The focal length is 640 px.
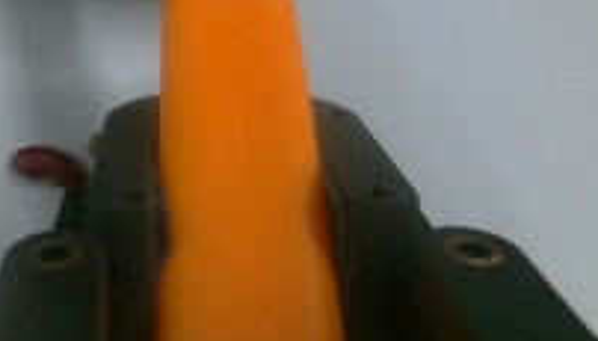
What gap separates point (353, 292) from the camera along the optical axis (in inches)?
3.21

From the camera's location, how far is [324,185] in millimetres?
87

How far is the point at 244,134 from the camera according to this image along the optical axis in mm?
85

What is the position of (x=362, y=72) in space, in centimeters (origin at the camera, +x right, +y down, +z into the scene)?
(1.8, -3.0, 19.9)

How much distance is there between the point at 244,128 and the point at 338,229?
0.018 meters

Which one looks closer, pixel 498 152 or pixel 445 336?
pixel 445 336

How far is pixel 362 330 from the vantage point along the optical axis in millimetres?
83

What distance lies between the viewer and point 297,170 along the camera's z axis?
85 mm

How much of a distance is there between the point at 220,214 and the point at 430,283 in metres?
0.026

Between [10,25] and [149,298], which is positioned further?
[10,25]

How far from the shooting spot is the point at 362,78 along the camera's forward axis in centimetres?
19.8

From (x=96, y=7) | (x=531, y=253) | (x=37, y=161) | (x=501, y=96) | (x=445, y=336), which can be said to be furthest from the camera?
(x=501, y=96)

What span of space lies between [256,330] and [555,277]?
142mm

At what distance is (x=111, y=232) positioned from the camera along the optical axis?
7.6 cm

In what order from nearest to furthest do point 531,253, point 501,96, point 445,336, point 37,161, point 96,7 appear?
point 445,336 → point 37,161 → point 96,7 → point 531,253 → point 501,96

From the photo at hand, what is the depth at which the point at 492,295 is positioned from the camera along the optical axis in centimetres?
6.9

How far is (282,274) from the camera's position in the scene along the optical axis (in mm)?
78

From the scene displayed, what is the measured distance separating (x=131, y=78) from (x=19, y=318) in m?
0.110

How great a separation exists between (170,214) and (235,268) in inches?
0.46

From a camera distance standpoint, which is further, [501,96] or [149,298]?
[501,96]

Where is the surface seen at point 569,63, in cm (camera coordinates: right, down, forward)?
(9.3, -3.8, 24.7)

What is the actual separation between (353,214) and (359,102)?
0.117 metres

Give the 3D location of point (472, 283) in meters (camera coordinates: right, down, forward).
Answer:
(0.017, 0.011, 0.070)
